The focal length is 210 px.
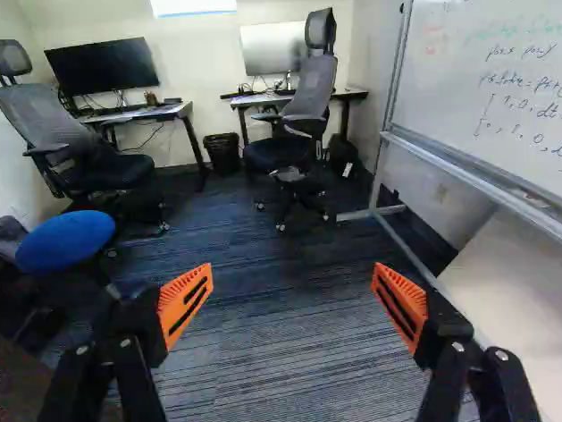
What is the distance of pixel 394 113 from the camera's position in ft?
3.82

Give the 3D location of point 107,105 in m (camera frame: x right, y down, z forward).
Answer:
(-1.743, -1.054, 2.213)

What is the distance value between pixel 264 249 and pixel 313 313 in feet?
1.80

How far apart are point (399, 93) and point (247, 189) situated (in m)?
1.50

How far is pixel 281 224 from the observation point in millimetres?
1610

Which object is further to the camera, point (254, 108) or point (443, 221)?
point (254, 108)

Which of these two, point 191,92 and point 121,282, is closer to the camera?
point 121,282

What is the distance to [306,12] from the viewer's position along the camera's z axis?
1.94 metres

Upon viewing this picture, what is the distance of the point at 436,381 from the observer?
0.274ft

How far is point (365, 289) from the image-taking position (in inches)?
45.33

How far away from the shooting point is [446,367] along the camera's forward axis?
8.9 centimetres

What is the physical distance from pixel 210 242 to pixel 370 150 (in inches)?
66.03

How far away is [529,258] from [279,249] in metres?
1.17

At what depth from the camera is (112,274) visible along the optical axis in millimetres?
1389

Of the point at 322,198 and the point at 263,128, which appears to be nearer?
the point at 322,198

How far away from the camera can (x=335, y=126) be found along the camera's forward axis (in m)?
2.56

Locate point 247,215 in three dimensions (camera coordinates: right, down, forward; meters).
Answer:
(-0.289, 0.035, 1.820)
